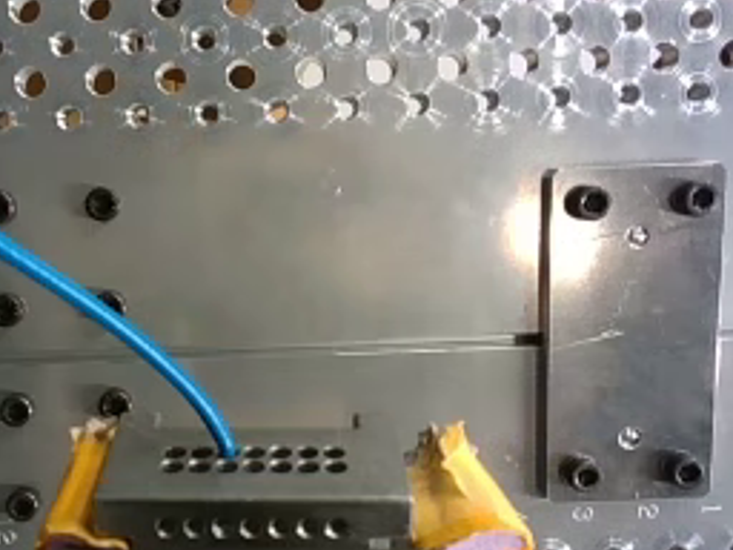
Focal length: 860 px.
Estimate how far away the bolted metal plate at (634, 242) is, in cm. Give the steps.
Physical span ≈ 9.8 cm
Edge pixels: (629, 498), (634, 168)
Span in pixels = sqrt((634 - 629)^2 + (498 - 168)^2) = 330 px
Depth = focal length * physical span / span in pixels = 860 * 9.8 / 330 = 25.5 cm
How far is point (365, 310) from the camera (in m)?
0.258
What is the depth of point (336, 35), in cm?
24.5
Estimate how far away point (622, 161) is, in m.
0.251
